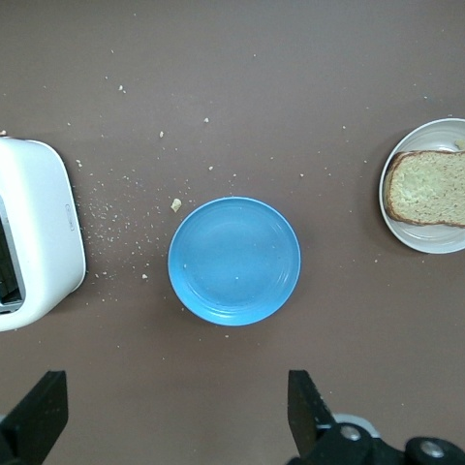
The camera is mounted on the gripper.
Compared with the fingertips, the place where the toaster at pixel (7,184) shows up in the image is higher.
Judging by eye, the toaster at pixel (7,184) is 40.0 centimeters from the camera.
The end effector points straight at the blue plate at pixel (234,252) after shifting 5.8 centimeters right and 0.2 centimeters up.
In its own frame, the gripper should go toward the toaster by 20.0 centimeters left and 9.7 centimeters up.
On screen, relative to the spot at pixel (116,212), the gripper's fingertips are lower.
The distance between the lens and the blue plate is 57.5 centimeters.
